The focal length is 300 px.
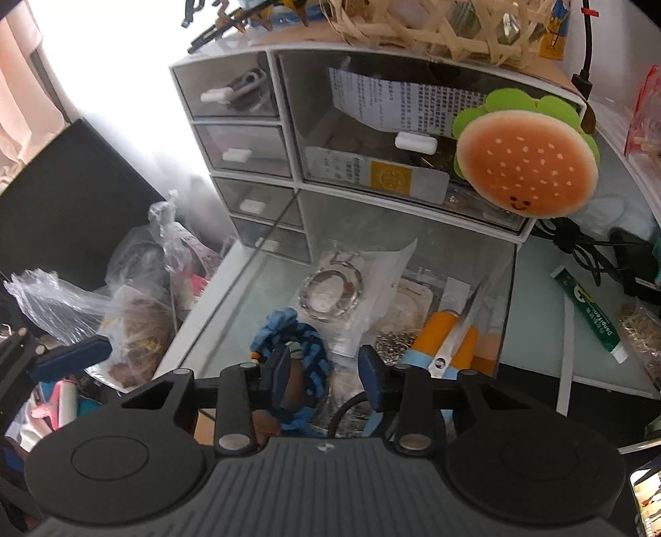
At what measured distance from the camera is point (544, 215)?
10.5 centimetres

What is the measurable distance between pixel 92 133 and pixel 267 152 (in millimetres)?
597

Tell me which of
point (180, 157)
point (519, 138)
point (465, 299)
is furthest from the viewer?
point (180, 157)

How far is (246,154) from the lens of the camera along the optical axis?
18.1 centimetres

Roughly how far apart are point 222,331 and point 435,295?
0.175 metres

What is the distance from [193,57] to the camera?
0.440 feet

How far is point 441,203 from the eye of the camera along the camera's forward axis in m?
0.164

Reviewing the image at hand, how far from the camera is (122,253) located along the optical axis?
0.499m

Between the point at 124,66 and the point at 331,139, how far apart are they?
0.434m

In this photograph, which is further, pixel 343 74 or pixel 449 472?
pixel 343 74

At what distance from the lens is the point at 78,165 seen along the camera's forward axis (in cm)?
44.5

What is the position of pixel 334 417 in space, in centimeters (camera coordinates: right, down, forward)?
(0.4, 7.6, 15.7)

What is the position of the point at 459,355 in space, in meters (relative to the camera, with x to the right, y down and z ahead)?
(0.076, 0.044, 0.161)

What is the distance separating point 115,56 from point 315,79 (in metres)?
0.440

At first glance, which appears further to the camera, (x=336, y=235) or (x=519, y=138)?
(x=336, y=235)

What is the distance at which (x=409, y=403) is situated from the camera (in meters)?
0.071

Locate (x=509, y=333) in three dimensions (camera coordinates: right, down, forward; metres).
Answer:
(0.150, 0.045, 0.217)

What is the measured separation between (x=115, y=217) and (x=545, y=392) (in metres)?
0.731

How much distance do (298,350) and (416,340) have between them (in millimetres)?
74

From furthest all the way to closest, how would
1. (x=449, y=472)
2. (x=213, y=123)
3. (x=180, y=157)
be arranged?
(x=180, y=157)
(x=213, y=123)
(x=449, y=472)

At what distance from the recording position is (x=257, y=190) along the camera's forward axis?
213 mm

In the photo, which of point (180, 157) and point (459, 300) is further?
point (180, 157)

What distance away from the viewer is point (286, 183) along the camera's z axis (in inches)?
7.69
